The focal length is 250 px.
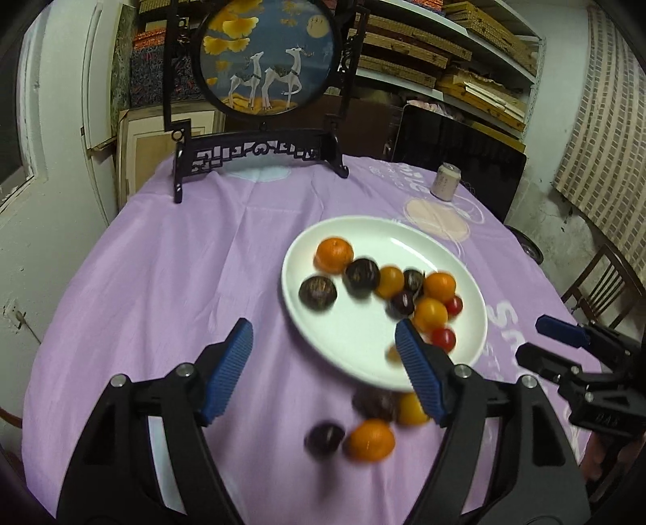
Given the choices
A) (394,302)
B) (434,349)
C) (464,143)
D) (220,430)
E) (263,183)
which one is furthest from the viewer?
(464,143)

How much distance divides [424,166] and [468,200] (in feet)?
2.259

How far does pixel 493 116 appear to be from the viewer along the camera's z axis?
1059 mm

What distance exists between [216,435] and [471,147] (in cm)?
157.4

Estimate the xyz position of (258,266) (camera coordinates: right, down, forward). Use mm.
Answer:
(-80, 13, 301)

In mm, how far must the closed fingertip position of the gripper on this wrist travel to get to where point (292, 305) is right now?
98

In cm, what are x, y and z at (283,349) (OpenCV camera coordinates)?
(-3.7, 8.6, 21.6)

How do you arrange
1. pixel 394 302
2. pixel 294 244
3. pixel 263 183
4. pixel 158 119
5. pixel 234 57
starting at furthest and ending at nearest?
pixel 158 119 → pixel 263 183 → pixel 234 57 → pixel 294 244 → pixel 394 302

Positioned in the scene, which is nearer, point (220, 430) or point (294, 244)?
point (220, 430)

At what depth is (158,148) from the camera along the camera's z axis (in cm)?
97.6

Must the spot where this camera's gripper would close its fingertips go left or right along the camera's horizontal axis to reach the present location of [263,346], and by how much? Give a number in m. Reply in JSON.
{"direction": "left", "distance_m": 0.054}

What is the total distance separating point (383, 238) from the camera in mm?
365

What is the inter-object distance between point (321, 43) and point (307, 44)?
0.035 meters

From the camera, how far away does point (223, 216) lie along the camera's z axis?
36.7 cm

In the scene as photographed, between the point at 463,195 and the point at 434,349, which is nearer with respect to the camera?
the point at 434,349

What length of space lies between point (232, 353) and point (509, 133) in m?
1.890

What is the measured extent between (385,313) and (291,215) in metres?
0.224

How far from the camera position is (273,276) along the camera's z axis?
11.47 inches

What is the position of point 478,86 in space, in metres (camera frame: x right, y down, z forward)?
(0.932, -1.017, 1.006)

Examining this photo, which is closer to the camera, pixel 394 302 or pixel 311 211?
pixel 394 302

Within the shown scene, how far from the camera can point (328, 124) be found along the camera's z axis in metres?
0.530

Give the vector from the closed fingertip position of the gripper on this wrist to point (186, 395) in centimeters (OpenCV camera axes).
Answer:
(-4.2, 0.8, -7.1)

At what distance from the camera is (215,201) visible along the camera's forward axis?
0.400 metres

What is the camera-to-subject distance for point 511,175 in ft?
4.043

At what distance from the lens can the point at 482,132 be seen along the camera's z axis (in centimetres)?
111.7

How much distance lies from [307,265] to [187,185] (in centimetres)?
33.0

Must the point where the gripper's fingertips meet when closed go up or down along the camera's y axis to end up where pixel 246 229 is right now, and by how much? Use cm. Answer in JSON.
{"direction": "up", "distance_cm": 7.4}
